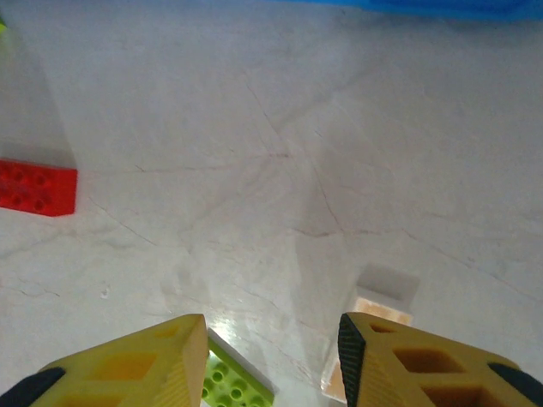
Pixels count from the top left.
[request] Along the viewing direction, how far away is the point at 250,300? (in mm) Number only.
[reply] 220
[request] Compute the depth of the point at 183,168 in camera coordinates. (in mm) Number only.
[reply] 219
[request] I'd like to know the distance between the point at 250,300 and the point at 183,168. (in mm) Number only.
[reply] 97
